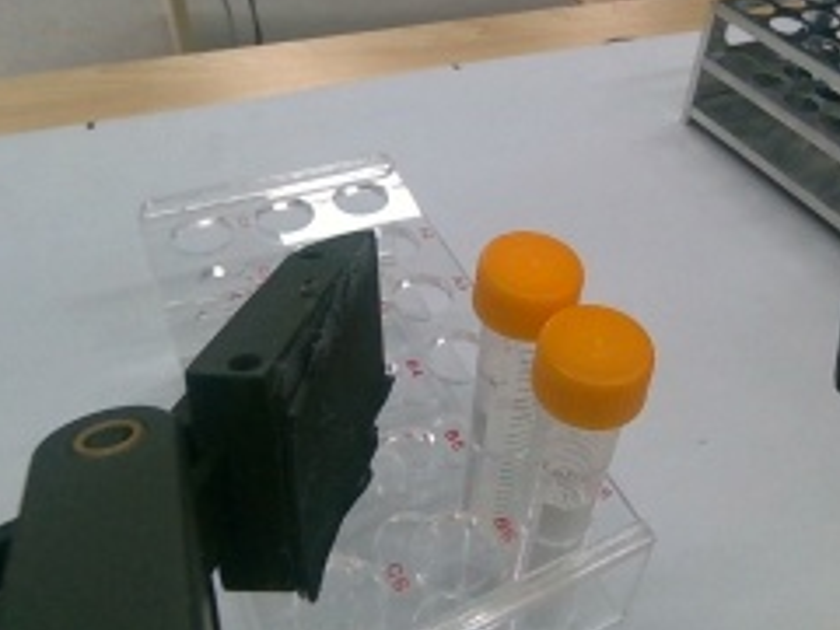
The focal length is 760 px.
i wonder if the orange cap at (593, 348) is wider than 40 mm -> No.
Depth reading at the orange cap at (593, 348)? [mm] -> About 131 mm.
